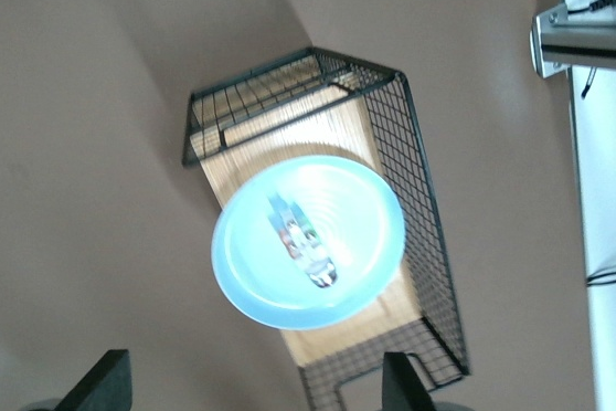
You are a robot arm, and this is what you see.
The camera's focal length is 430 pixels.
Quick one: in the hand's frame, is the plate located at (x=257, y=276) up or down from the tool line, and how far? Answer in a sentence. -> The gripper's vertical error to the plate located at (x=257, y=276), expressed in its own frame, is 2.3 cm down.
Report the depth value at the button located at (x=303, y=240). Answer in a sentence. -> The camera is 37.5 cm from the button located at (x=303, y=240).
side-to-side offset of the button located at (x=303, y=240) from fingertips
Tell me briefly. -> From here, 2.7 cm right.
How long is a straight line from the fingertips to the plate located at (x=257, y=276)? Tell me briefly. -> Around 26.1 cm to the plate located at (x=257, y=276).
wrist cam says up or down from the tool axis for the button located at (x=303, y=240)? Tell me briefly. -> Up, toward the button located at (x=303, y=240).
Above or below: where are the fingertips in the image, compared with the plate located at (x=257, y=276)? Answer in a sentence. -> The fingertips appear below the plate located at (x=257, y=276) in the image.
